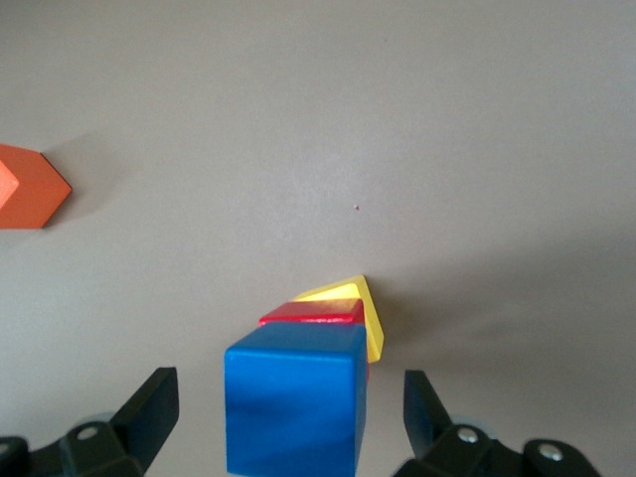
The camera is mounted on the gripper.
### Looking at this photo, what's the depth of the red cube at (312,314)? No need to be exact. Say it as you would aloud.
twenty centimetres

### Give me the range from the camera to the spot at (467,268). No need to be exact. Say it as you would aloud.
twenty-seven centimetres

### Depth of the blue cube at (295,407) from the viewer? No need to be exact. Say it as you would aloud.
fourteen centimetres

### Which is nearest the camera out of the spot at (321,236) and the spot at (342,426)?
the spot at (342,426)

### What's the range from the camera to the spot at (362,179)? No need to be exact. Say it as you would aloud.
twenty-eight centimetres

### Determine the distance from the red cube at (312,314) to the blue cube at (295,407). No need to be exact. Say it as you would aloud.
six centimetres

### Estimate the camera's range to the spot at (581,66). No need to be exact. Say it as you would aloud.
twenty-five centimetres

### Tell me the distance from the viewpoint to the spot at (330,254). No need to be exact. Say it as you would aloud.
twenty-nine centimetres

